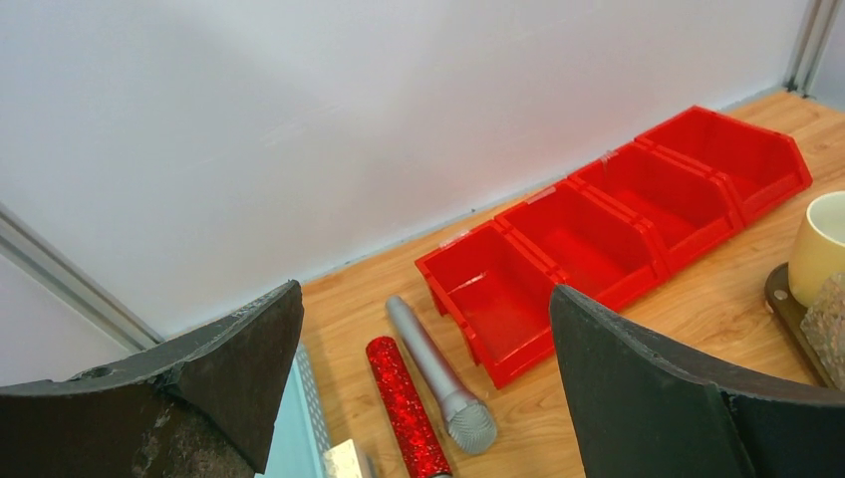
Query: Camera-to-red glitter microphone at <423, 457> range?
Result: 40.9 cm
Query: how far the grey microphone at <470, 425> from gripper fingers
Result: 31.7 cm
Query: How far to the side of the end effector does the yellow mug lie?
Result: right 35.0 cm
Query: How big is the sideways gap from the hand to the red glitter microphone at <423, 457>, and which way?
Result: left 0.5 cm
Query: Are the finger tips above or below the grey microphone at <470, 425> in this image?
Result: above
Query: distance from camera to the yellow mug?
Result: 38.4 cm
